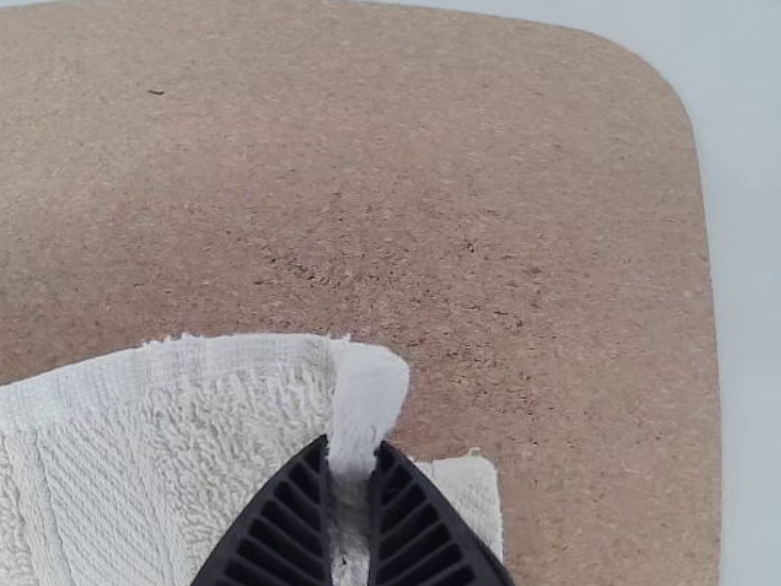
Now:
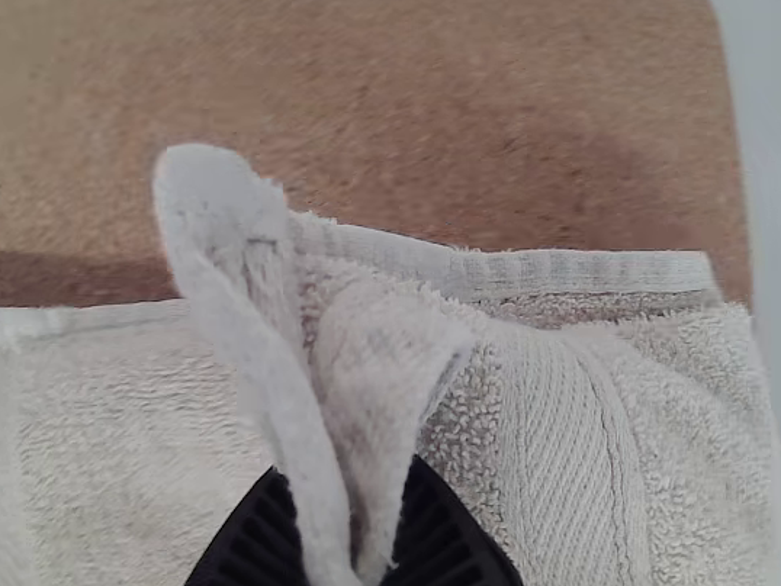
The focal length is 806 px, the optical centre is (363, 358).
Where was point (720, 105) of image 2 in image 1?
[680, 210]
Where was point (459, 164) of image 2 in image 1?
[408, 268]
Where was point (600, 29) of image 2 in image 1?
[557, 145]
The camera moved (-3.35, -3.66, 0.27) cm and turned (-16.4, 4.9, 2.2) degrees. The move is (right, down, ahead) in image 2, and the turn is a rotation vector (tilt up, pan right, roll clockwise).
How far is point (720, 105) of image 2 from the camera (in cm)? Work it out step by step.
In image 1: (680, 210)
Lens distortion: too large to triangulate
Depth ≈ 21.6 cm
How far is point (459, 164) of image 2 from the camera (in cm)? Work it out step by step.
In image 1: (408, 268)
Lens distortion: small
Corrected for the turn = (408, 268) rotated by (16.4, -4.9, -2.2) degrees = (331, 19)
Disparity in y = 19 - 164 = -145 px
Pixels from centre = 19 - 358 = -339 px
Depth = (focal length * move down - pixels from centre * move ahead) / disparity = (806 * (-3.66) - (-339) * 0.27) / (-145) = (-2949.96 - (-91.53)) / (-145) = -2858.43 / (-145) = 19.7 cm
